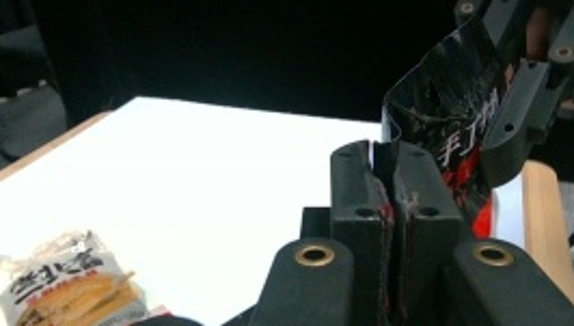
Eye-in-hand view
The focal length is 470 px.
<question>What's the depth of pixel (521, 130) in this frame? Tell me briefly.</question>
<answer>14.6 centimetres or so.</answer>
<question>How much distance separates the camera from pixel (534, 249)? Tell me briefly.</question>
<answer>Depth: 37.5 centimetres.</answer>
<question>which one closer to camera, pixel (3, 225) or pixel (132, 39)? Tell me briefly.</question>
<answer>Going with pixel (3, 225).</answer>
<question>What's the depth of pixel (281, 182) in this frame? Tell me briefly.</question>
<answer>About 46.3 centimetres.</answer>
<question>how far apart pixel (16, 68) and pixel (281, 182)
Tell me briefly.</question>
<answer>238.4 centimetres</answer>
